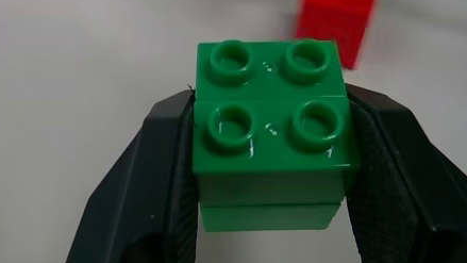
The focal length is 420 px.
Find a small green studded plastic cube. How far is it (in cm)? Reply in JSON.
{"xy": [274, 145], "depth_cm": 7.8}
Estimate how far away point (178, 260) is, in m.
0.061
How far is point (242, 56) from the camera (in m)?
0.092
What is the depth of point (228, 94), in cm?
8.7
